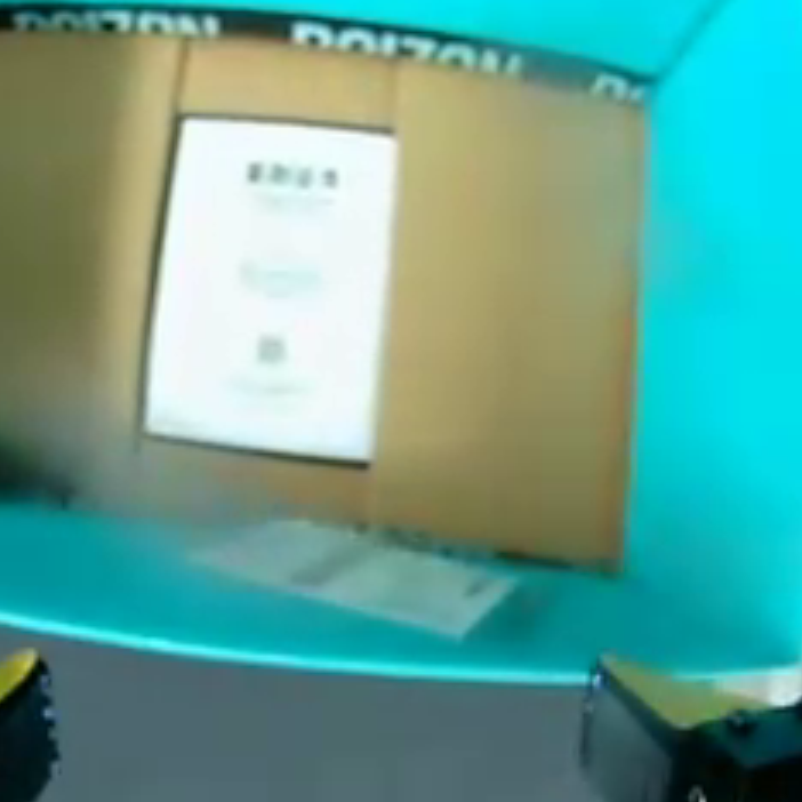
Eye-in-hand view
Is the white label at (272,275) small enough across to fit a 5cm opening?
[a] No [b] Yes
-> [a] No
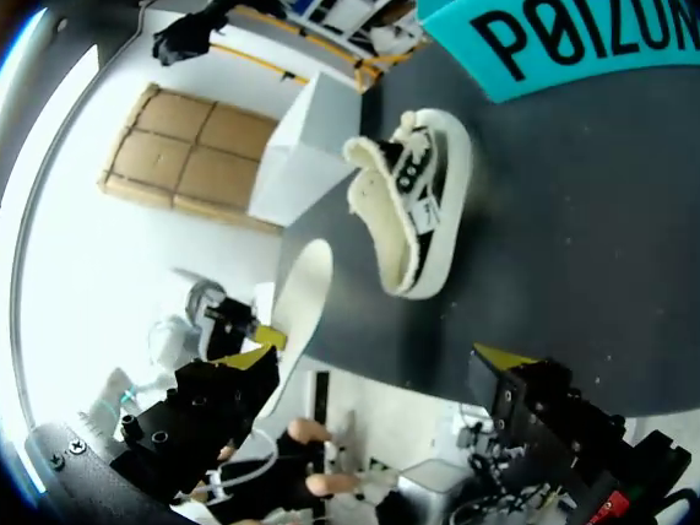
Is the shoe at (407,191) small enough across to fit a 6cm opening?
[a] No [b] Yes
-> [a] No
